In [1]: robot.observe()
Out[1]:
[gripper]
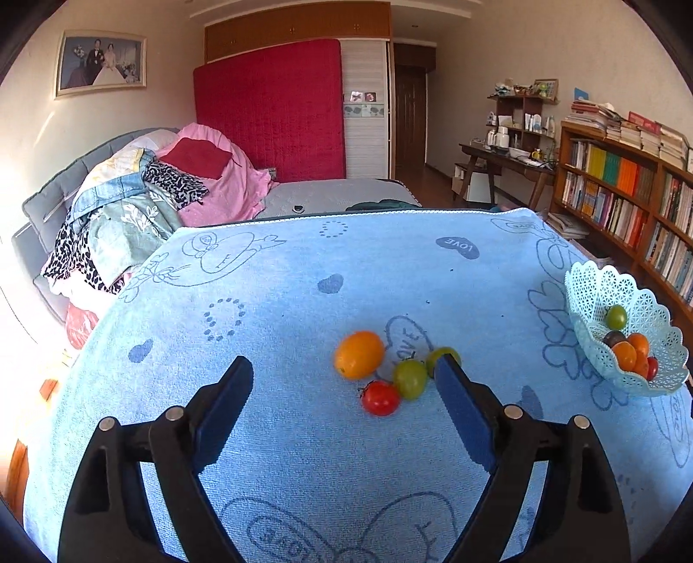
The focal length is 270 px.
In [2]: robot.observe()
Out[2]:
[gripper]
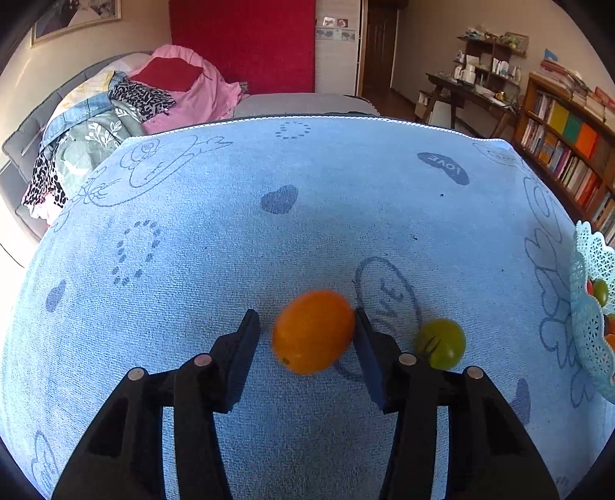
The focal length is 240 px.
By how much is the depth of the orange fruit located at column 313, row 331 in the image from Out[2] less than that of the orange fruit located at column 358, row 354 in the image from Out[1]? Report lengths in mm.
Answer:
103
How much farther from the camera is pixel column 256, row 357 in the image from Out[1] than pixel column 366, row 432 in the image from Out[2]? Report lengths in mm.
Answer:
135
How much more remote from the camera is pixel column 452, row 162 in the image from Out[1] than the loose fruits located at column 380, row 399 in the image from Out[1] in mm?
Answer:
3452
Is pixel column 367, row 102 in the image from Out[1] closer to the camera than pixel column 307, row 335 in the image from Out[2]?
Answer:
no
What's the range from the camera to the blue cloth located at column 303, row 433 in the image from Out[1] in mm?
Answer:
171
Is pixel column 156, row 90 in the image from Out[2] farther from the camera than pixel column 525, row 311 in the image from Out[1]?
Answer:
yes
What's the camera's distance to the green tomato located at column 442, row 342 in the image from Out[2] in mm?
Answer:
98
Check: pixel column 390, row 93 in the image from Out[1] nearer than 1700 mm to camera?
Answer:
no
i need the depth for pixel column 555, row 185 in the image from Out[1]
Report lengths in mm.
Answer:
1274
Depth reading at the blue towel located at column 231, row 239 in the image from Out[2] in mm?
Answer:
167
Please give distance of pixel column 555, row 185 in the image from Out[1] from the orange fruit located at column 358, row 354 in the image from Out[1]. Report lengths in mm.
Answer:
1918
